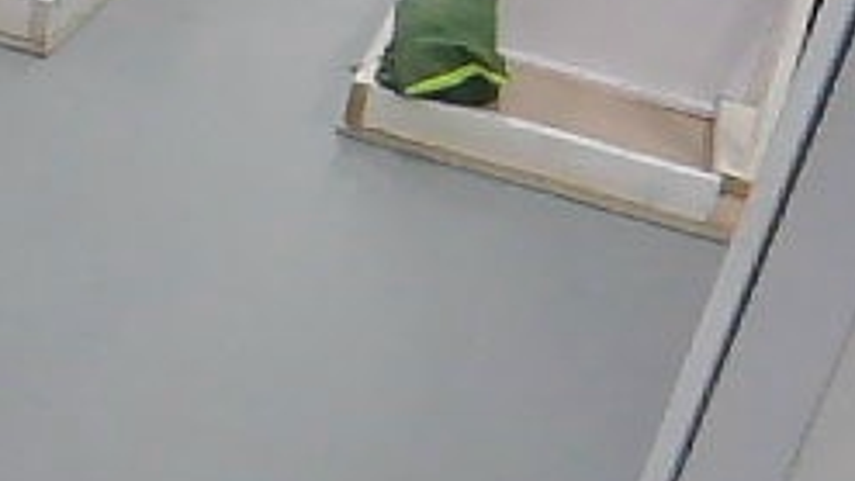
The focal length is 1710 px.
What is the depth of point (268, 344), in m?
2.154
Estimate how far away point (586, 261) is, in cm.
254.9
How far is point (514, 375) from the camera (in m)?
2.215
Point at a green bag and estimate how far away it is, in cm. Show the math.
Position in the image: (441, 60)
Endpoints: (392, 43), (496, 43)
Apparent span = 496 - 392 = 104 px
Actual span ≈ 17.2 cm
Distance = focal length * actual span / apparent span = 1710 * 17.2 / 104 = 282.8 cm
